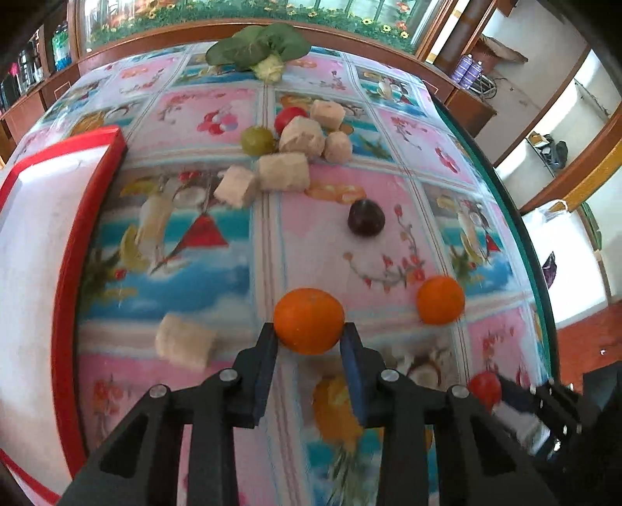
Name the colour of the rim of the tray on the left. Red
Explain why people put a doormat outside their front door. A doormat lets people wipe dirt and water off their shoes before they go inside.
What's the z-distance of the round orange tangerine @ [310, 319] from the camera? [inches] No need to be exact. 4 in
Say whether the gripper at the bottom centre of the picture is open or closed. Partly open
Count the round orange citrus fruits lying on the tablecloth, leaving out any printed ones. There are two round orange citrus fruits.
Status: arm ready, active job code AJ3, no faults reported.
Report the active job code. The active job code is AJ3.
